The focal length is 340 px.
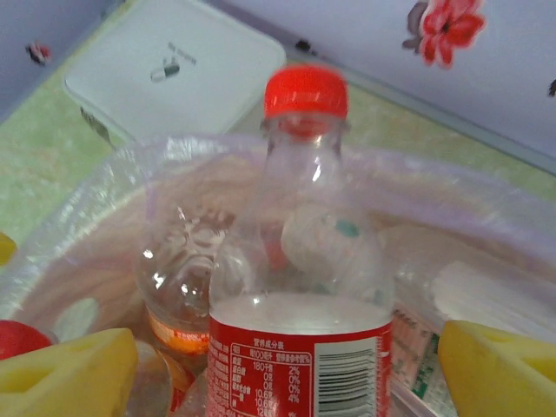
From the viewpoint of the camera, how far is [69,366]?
7.0 cm

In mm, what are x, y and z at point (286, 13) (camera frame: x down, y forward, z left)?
(-310, 532, -9)

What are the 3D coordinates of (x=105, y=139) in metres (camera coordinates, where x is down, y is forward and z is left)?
(-0.100, 0.480, 0.250)

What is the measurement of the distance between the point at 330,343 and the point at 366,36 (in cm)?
49.5

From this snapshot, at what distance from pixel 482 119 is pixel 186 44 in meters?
0.43

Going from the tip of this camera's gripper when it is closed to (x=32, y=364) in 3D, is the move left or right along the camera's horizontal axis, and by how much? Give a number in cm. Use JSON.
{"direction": "left", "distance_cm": 5.5}

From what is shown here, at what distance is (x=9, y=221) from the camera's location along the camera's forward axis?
49.2 cm

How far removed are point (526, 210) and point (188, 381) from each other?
170 millimetres

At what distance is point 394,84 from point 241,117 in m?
0.27

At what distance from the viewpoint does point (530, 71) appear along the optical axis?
393mm

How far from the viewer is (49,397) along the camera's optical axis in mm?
62

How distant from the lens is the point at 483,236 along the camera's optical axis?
133 millimetres

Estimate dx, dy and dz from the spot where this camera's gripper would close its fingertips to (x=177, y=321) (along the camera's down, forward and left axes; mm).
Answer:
(19, 73, 52)

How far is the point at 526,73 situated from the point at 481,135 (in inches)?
4.10

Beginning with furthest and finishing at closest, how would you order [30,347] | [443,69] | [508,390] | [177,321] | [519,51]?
1. [443,69]
2. [519,51]
3. [177,321]
4. [30,347]
5. [508,390]

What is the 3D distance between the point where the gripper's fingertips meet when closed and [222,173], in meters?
0.10

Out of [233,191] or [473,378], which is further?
[233,191]

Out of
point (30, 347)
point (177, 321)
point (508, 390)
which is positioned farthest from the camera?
point (177, 321)

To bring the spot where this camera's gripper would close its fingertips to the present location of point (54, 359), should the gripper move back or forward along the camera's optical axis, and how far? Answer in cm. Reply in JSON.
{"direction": "back", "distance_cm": 2.0}

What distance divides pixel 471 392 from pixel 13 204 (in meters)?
0.61

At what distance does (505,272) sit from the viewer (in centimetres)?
13.4

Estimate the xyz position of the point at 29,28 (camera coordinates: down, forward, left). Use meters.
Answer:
(-0.317, 0.587, 0.440)

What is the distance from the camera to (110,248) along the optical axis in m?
0.16

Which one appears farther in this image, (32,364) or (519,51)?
(519,51)

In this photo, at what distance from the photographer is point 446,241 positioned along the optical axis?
0.15 metres

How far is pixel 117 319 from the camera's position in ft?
0.63

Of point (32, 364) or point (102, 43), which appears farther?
point (102, 43)
